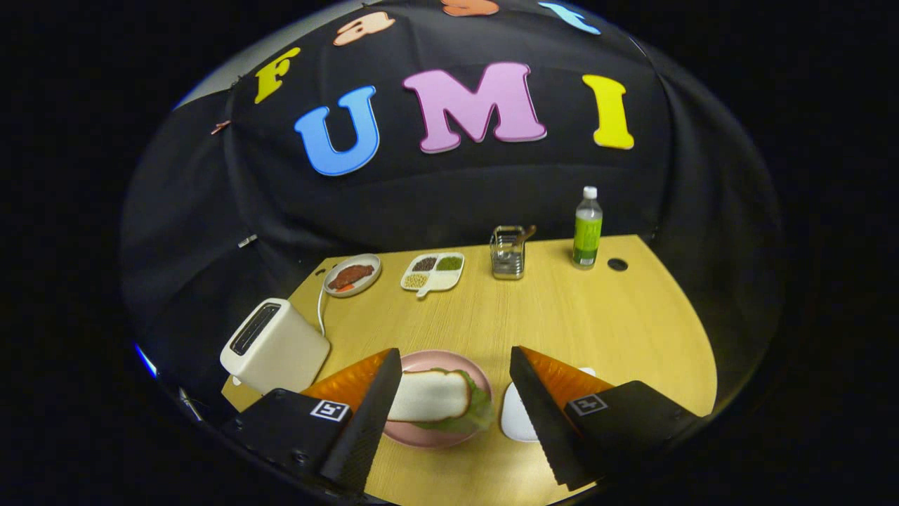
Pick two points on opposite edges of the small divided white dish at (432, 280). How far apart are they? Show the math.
Physical size: about 18.0 cm
Opposite edges: (400, 282), (464, 263)
Size in the image = sqrt((464 - 400)^2 + (282 - 263)^2) = 67 px
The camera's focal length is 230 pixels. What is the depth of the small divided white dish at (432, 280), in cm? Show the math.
Depth = focal length * physical size / size in the image = 230 * 18.0 / 67 = 61.8 cm
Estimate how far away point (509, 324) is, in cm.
41.8
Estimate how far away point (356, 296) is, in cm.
60.5
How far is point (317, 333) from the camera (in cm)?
39.8
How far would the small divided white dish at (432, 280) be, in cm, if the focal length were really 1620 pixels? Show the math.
Depth = focal length * physical size / size in the image = 1620 * 18.0 / 67 = 435.2 cm
